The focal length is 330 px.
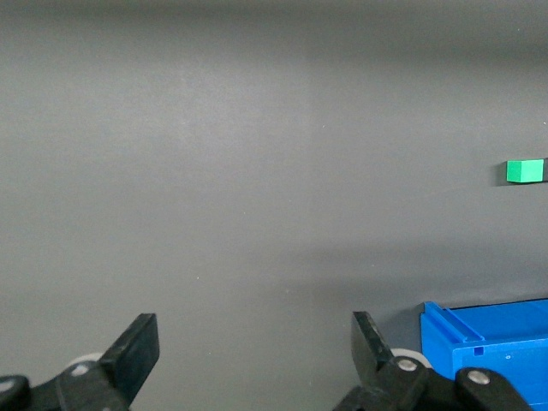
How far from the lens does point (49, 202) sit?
569mm

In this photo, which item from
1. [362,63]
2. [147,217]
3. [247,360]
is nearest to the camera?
[362,63]

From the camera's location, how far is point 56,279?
1.930ft

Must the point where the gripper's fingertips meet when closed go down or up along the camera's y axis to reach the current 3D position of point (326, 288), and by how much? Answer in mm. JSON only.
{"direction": "down", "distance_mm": 78}

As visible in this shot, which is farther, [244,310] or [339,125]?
[244,310]

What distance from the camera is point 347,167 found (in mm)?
562

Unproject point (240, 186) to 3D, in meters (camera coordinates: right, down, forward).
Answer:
(-0.062, -0.039, 0.566)

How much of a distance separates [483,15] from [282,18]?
322mm

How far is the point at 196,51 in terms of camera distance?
0.54 meters

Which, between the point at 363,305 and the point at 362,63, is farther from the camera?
the point at 363,305

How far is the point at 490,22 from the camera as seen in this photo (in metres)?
0.53

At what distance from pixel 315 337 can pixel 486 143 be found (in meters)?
0.45

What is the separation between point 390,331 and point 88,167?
0.61 meters

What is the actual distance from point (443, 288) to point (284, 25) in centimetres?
52.7

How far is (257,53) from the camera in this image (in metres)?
0.54

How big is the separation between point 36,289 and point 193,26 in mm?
535

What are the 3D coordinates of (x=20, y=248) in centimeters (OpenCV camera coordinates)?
(-45.3, 7.0, 58.0)

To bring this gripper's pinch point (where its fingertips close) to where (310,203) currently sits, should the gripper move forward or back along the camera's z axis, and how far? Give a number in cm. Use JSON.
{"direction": "forward", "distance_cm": 40.6}

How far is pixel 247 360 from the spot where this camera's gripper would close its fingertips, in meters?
0.50

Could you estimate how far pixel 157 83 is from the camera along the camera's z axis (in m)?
0.54

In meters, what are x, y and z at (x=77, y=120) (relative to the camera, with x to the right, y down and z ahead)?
(-0.333, -0.149, 0.550)

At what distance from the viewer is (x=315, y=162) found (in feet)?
1.84

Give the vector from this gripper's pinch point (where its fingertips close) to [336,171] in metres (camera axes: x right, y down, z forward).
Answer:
(0.112, -0.126, 0.398)

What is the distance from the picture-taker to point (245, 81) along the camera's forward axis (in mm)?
542

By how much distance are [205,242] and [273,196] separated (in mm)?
143

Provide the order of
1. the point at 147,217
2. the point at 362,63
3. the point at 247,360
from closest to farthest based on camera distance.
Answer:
1. the point at 362,63
2. the point at 147,217
3. the point at 247,360
